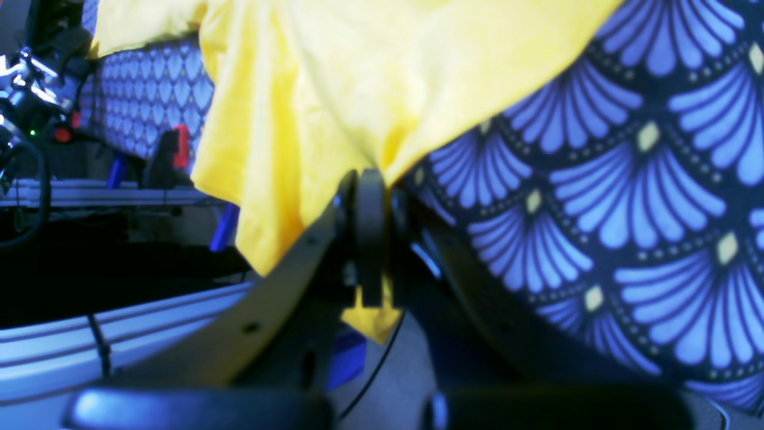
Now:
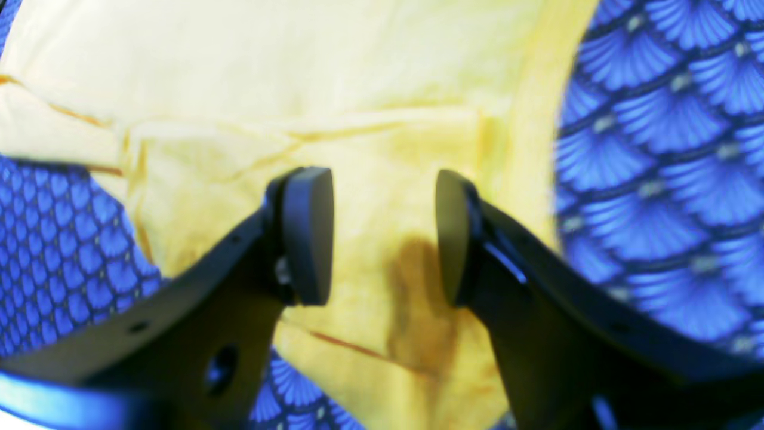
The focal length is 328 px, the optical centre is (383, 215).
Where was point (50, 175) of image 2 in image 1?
out of view
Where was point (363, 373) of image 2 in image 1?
out of view
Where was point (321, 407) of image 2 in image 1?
out of view
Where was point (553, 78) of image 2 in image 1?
out of view
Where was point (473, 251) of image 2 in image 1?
on the gripper
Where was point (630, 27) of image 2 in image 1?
out of view
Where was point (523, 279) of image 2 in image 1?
on the gripper
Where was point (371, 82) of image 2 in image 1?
out of view
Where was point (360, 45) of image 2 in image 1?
out of view
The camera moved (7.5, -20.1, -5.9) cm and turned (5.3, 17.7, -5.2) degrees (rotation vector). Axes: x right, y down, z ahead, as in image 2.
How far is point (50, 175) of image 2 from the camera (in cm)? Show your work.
Same point in image 1: out of view, so can't triangulate
Depth ≈ 26.7 cm
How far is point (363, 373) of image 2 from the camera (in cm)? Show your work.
Same point in image 1: out of view, so can't triangulate
Depth ≈ 15.0 cm
